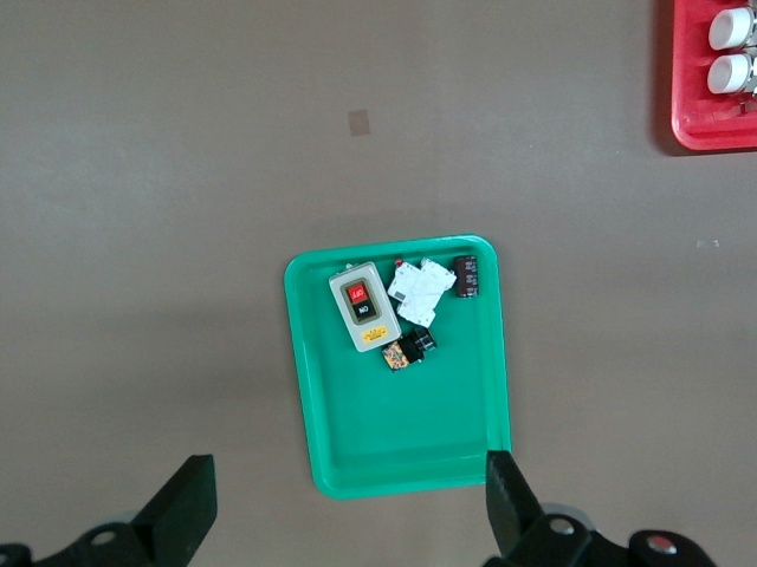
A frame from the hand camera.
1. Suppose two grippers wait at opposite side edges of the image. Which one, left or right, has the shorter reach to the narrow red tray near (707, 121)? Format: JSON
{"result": "right"}
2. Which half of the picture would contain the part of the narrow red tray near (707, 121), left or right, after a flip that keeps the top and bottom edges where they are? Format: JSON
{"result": "left"}
